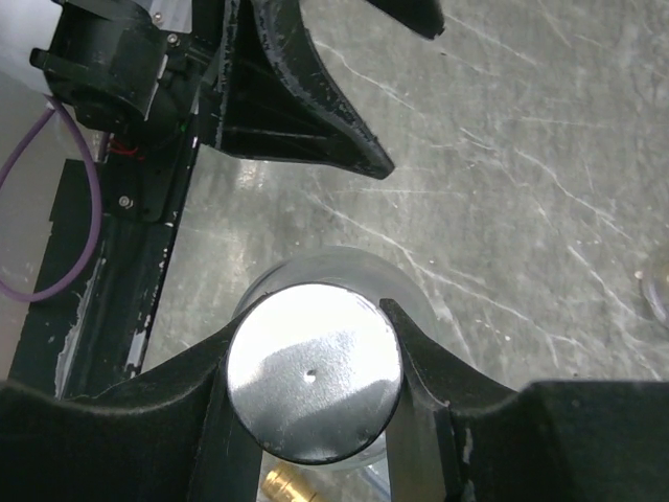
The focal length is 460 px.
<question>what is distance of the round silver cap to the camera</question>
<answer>9.2 cm</answer>
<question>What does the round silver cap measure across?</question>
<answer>3.4 cm</answer>
